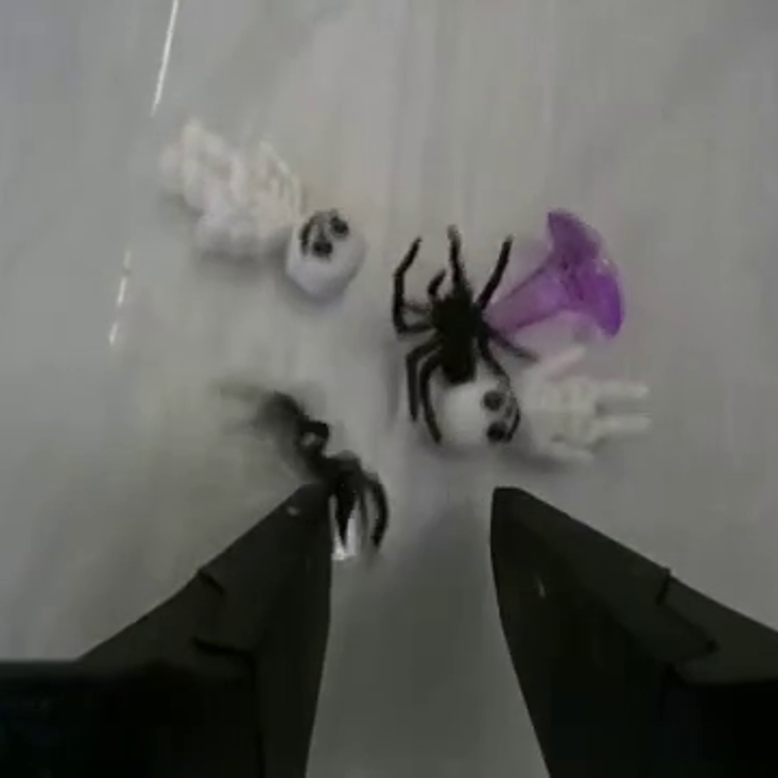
Working leftmost-first in the camera view, which should be grasped before the other, the larger black spider at <450, 336> or the small black plastic spider at <327, 467>? Answer in JSON.
=> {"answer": "the small black plastic spider"}
Going from the bottom of the image toward the top, which do you get to later: the small black plastic spider at <327, 467> or the tiny white skull at <325, 247>? Answer in JSON.
=> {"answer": "the tiny white skull"}
Reading the image from left to right, which do you come to first, the larger black spider at <450, 336> or the tiny white skull at <325, 247>? Answer in JSON.
=> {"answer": "the tiny white skull"}
